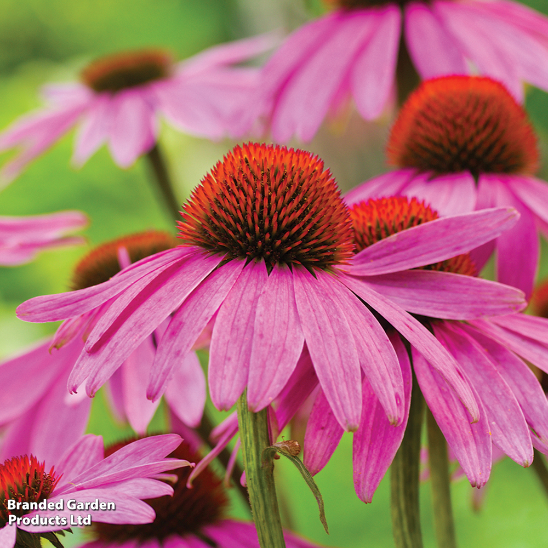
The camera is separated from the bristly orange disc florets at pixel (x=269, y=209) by 211mm.
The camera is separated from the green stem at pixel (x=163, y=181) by 361mm.
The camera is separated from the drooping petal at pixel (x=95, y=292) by 201mm.
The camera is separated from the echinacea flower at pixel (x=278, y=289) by 195mm.
